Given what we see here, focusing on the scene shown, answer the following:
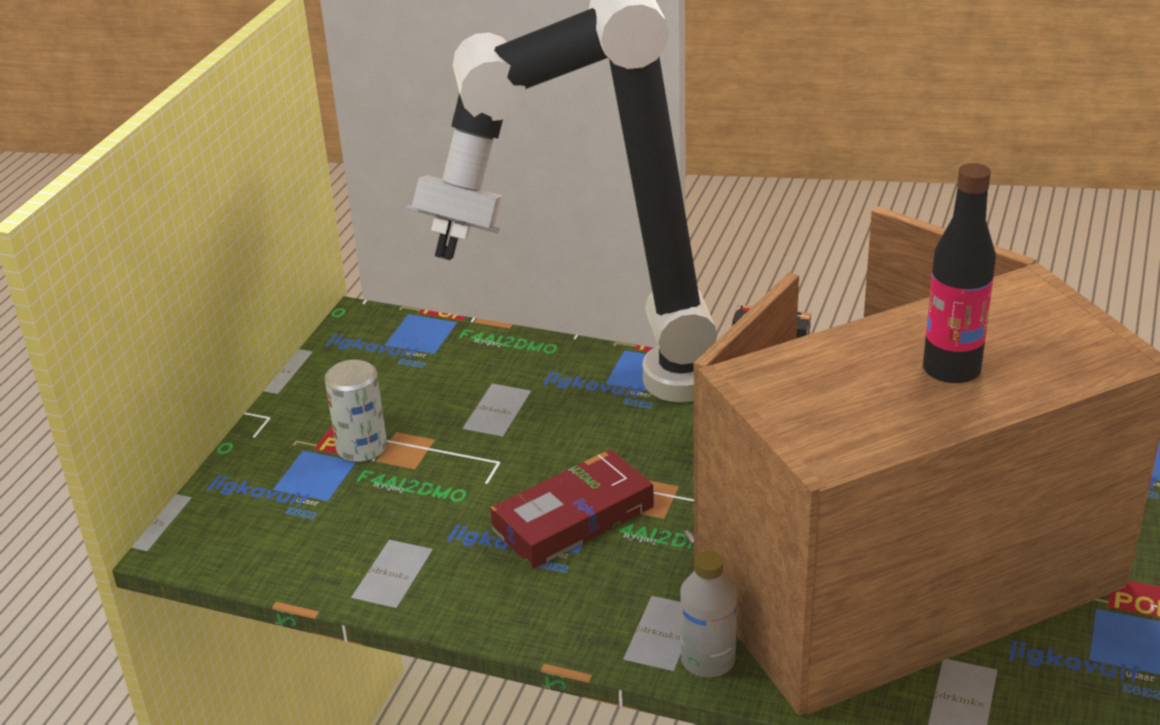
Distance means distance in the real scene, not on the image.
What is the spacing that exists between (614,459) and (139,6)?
9.176ft

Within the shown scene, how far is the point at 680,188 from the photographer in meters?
1.99

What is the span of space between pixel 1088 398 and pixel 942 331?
162mm

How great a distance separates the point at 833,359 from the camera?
167.7cm

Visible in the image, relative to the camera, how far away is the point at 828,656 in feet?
5.40

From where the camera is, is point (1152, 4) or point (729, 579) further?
point (1152, 4)

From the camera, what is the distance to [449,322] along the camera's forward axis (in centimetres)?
231.9

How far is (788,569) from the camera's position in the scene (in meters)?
1.60

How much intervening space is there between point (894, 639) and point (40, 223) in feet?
3.28

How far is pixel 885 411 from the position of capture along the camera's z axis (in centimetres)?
160.0

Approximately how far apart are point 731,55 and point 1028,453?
2.64 m

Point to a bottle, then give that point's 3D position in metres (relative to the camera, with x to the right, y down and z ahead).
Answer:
(708, 618), at (0.135, 0.270, 1.681)

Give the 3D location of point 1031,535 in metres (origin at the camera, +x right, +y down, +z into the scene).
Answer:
(0.479, 0.183, 1.687)

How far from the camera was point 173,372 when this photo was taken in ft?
6.47

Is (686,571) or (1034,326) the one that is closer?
(1034,326)

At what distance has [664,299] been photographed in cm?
206.6

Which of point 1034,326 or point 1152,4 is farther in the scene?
point 1152,4

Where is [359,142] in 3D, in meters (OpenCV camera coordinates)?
(-0.462, -0.460, 3.335)
